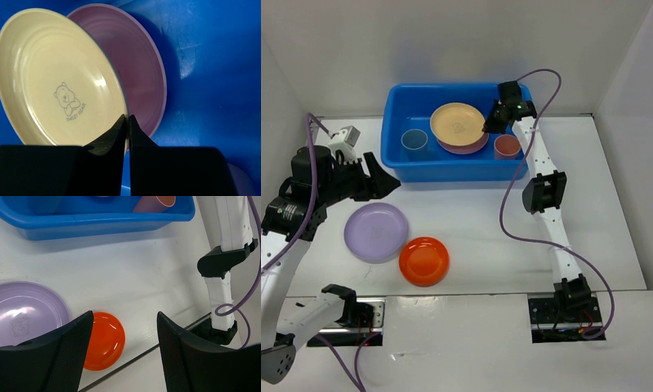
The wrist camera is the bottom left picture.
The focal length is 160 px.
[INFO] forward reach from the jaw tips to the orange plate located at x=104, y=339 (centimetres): 10.2
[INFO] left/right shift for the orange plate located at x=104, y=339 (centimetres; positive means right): -6.7
